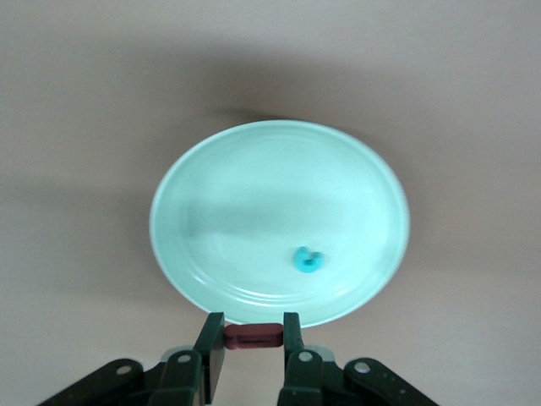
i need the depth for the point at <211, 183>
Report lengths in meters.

Depth: 0.249 meters.

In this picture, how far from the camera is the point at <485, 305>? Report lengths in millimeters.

I'd say 327 millimeters.

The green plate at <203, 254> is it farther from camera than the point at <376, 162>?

Yes.

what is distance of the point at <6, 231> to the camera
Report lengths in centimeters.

It's 28.0 centimeters away.

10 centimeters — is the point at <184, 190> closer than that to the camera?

No.

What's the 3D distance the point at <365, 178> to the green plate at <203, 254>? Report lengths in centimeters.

Around 14.8 centimeters.

